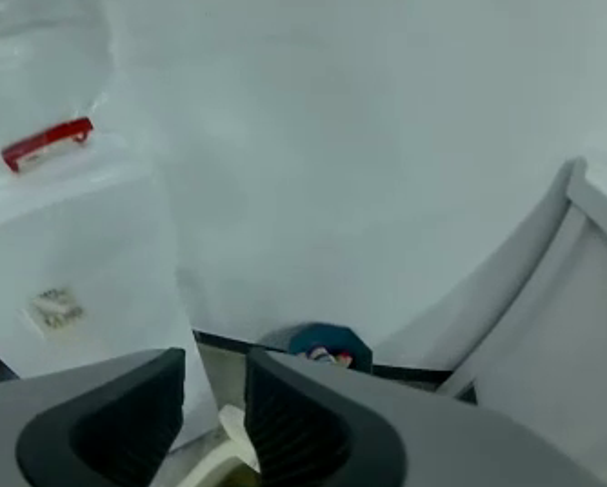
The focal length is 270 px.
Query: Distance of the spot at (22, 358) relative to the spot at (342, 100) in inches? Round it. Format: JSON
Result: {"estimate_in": 24}
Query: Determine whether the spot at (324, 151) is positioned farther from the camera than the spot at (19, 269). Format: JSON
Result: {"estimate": true}
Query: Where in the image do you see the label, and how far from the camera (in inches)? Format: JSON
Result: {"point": [57, 304], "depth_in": 10}
